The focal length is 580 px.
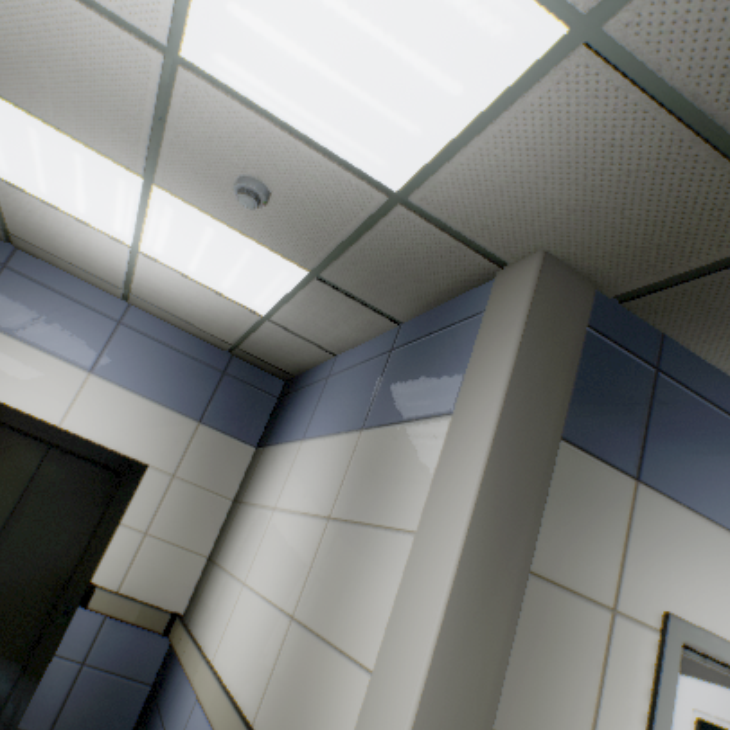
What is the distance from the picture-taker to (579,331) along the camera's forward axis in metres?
2.33

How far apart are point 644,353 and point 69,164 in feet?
9.99

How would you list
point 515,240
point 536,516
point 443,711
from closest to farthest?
point 443,711, point 536,516, point 515,240

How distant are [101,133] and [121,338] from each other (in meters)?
2.55

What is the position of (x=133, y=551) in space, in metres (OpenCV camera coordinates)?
(-1.88, 1.50, 4.67)

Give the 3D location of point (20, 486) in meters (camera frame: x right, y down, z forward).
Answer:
(-2.73, 0.95, 4.50)

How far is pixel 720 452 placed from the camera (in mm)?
2593

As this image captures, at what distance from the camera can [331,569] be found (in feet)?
8.96

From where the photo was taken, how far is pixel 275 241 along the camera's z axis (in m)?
3.03

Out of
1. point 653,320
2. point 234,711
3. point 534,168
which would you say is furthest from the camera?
point 234,711

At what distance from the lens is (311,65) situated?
186 cm

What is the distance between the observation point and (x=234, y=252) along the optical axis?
3.32 m

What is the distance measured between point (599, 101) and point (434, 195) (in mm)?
737

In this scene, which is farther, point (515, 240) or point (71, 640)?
point (71, 640)

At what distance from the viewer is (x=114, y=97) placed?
2370mm

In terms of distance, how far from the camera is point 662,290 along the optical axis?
231cm

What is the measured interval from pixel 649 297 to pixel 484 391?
32.0 inches

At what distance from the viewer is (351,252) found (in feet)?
9.40

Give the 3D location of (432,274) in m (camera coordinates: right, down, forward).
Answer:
(0.32, -0.45, 2.79)

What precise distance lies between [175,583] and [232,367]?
6.15ft

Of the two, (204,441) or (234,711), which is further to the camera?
(204,441)

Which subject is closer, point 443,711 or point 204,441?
point 443,711

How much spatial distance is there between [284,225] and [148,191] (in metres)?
0.83
